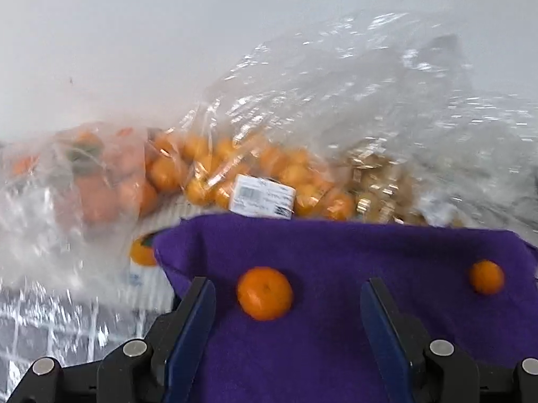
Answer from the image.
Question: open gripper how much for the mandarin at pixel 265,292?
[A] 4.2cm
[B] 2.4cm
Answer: A

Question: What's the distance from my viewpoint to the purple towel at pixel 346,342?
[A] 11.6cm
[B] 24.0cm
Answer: B

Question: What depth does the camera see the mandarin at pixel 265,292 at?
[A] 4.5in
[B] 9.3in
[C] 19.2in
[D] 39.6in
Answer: B

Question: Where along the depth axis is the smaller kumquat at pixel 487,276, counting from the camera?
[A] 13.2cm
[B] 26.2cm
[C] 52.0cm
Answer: B

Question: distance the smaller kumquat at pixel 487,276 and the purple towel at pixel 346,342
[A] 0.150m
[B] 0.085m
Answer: A

